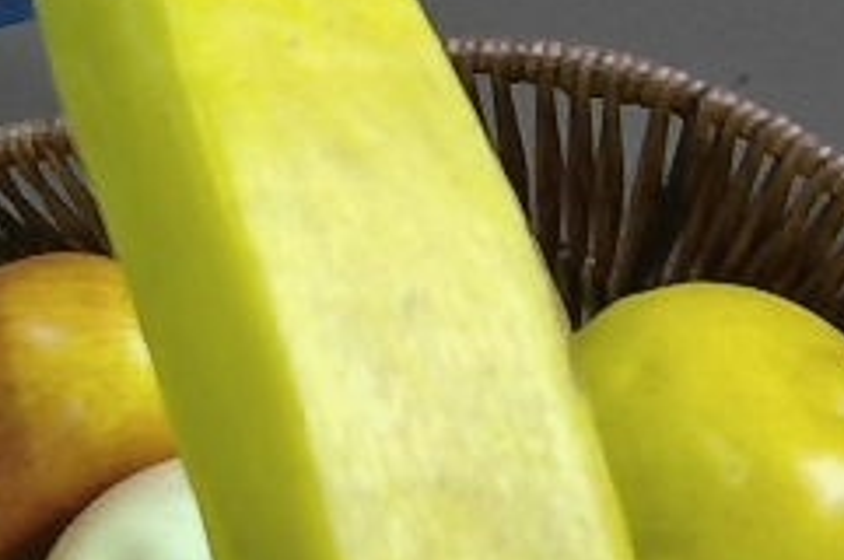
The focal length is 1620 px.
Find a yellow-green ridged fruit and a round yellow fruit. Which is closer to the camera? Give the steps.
Yellow-green ridged fruit: at (351, 320), depth ≈ 12.6 cm
Round yellow fruit: at (796, 498), depth ≈ 24.8 cm
Depths: 12.6 < 24.8
Answer: yellow-green ridged fruit
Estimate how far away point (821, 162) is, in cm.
28.6
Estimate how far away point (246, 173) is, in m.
0.129
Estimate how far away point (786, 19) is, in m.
0.337
